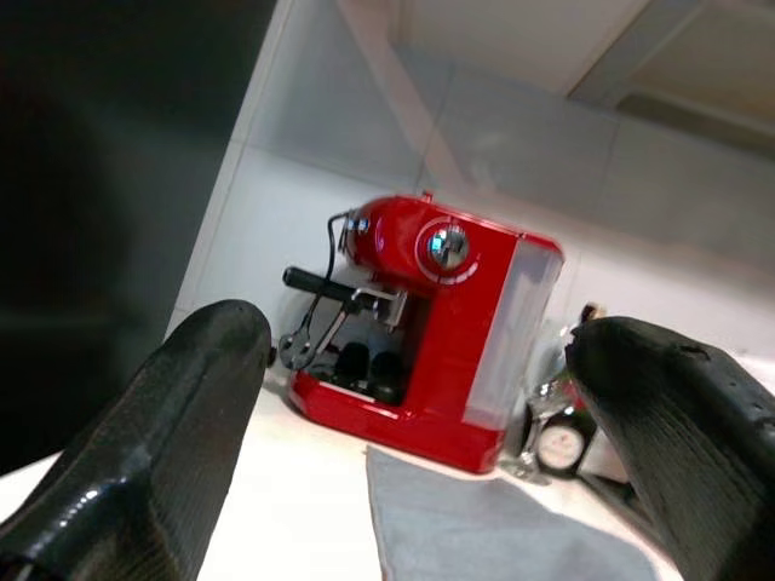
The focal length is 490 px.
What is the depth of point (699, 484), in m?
0.066
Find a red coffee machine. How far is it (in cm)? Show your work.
Position in the image: (424, 303)
Opposite edges: (282, 278), (528, 360)
Span in the image = √((528 - 282)² + (360 - 278)²) = 259 px
Real span ≈ 32.0 cm
Depth = focal length × real span / span in the image = 490 × 32.0 / 259 = 60.5 cm
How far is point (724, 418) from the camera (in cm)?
6.3
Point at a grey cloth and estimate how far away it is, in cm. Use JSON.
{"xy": [484, 533], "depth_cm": 34.6}
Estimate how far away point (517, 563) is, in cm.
30.5
